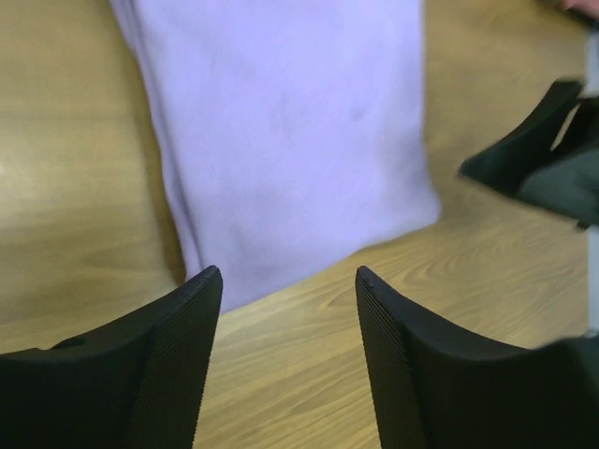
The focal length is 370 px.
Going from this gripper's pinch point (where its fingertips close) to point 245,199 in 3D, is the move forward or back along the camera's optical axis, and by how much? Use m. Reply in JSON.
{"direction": "forward", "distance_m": 0.086}

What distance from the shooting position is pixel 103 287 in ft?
0.663

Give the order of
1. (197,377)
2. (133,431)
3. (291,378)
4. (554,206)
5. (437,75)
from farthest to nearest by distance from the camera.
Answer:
1. (437,75)
2. (291,378)
3. (554,206)
4. (197,377)
5. (133,431)

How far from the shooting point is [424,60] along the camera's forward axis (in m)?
0.357

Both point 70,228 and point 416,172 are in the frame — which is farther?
point 416,172

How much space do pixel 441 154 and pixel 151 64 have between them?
293 millimetres

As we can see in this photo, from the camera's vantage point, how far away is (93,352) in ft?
0.216

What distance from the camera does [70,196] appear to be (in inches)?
7.55

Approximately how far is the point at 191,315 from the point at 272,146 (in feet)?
0.523

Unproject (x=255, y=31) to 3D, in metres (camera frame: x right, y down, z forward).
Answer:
(-0.030, -0.129, 0.237)

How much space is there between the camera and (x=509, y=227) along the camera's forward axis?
0.467 meters

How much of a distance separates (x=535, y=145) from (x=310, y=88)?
17.0cm

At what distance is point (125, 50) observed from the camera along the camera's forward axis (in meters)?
0.204

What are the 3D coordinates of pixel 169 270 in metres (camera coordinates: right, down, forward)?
(-0.081, 0.025, 0.223)

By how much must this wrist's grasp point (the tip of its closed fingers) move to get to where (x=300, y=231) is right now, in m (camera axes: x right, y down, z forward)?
(0.006, -0.017, 0.111)

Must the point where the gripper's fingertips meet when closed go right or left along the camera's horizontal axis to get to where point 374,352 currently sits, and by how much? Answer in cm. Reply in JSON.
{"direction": "right", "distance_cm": 2.9}

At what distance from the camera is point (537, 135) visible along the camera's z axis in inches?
10.33

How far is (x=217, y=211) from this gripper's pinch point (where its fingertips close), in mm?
89

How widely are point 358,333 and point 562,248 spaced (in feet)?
1.437

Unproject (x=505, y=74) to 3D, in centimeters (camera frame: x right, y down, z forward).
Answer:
(25.3, -19.2, 44.9)

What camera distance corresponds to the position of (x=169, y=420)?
0.093m

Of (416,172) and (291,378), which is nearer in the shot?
(291,378)

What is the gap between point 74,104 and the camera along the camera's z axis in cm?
19.1

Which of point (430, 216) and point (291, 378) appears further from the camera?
point (430, 216)

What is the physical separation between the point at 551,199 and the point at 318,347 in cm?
19.0

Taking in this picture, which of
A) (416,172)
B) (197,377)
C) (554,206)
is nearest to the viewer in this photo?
(197,377)

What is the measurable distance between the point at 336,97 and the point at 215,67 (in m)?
0.097
